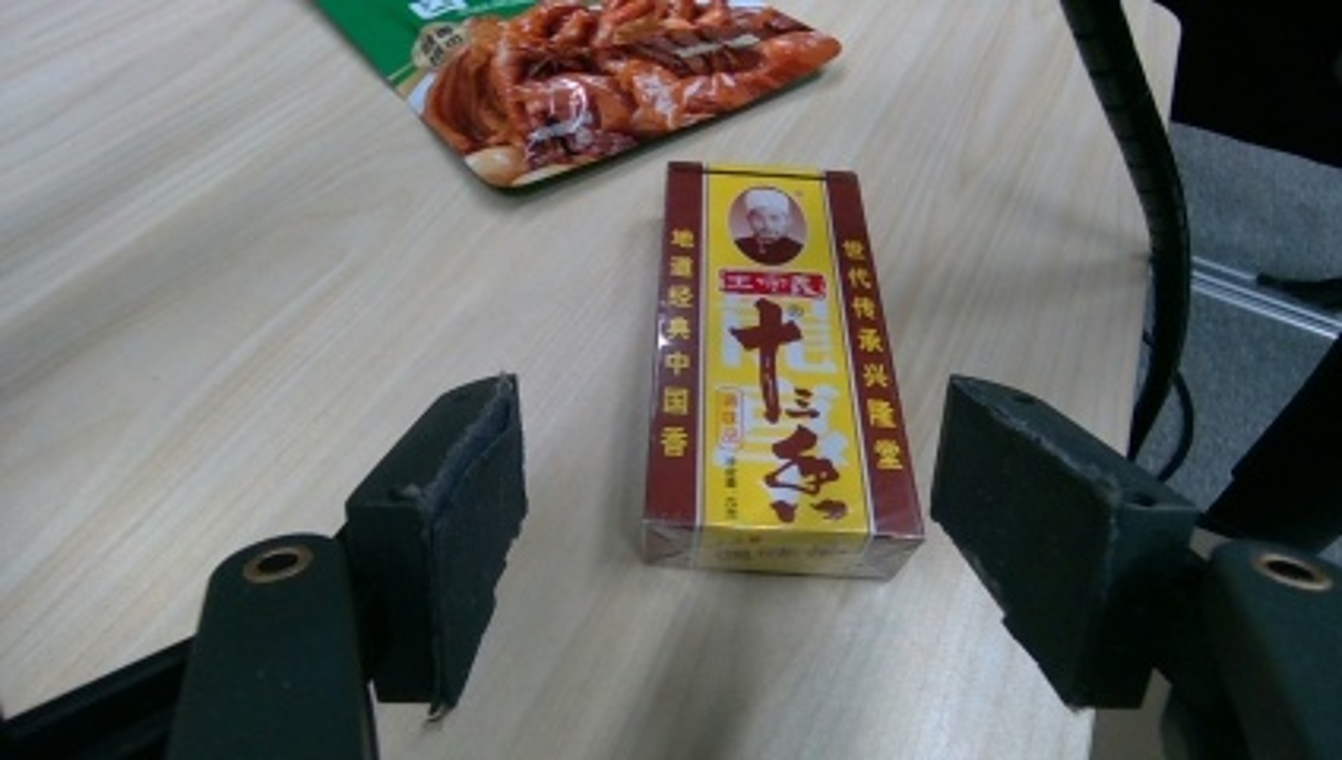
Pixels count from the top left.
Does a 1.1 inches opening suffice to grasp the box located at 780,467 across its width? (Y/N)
N.
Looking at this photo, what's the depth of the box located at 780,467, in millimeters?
It's roughly 149 millimeters from the lens.
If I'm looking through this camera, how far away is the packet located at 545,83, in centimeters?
Depth: 25.0 centimeters.
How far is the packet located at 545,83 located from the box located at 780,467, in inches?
About 7.0 inches.
